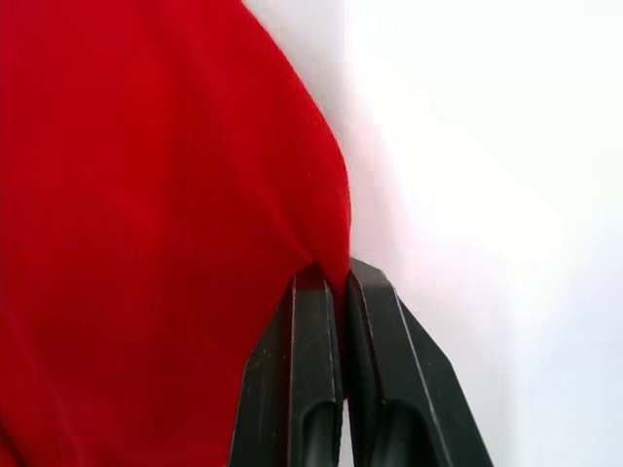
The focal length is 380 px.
20cm — is the point at (297, 256) closer than that to the camera?
=> Yes.
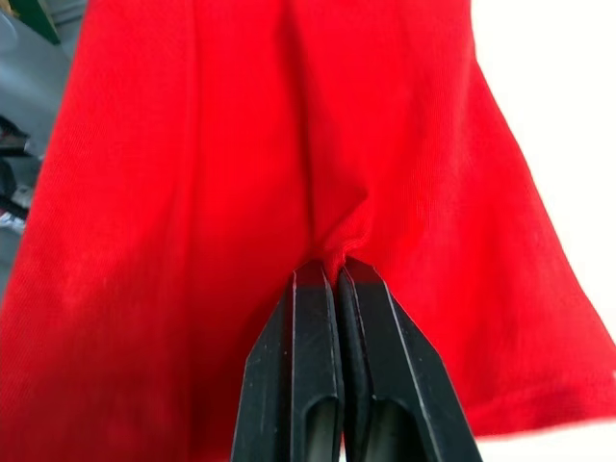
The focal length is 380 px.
6cm — is the point at (188, 226) closer than that to the camera?
=> No.
